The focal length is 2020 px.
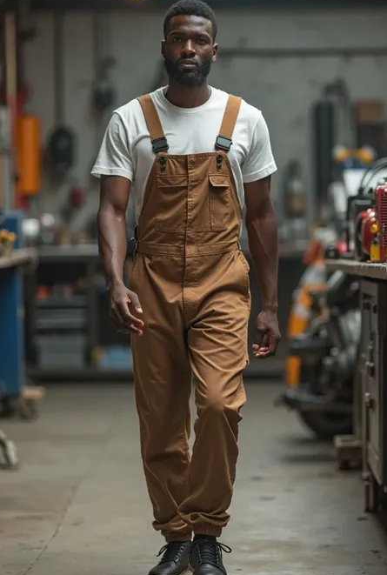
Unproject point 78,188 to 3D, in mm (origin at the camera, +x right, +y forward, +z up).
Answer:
(-912, 16074, 788)

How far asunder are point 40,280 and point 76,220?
569mm

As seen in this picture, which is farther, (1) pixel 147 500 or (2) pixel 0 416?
(2) pixel 0 416

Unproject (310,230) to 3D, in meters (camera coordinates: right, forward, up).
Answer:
(0.93, 16.00, 0.45)

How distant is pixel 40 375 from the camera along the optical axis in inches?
585

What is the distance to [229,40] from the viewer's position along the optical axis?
53.3 ft

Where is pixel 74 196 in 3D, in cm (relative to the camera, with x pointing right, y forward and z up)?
(-94, 1597, 72)

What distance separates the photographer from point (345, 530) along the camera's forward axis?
6964 millimetres

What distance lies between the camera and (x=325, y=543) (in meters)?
6.63

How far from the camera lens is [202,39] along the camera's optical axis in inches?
219

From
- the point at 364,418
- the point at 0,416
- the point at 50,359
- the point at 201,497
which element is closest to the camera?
the point at 201,497

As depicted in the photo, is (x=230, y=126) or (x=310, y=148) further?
(x=310, y=148)

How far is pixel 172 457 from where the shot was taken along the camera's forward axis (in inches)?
227

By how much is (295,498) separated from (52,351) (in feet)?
23.0

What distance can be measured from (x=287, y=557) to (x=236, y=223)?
1213 mm

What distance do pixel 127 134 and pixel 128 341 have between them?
10.5 m

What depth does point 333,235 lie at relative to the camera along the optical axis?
40.1 ft

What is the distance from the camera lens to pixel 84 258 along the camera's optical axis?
1474 cm

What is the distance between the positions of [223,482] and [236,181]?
0.85m

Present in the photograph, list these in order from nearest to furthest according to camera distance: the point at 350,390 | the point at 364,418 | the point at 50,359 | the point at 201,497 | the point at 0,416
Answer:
the point at 201,497
the point at 364,418
the point at 350,390
the point at 0,416
the point at 50,359

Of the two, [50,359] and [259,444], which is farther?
[50,359]

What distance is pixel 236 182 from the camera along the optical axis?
224 inches

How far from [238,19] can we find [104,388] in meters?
3.50
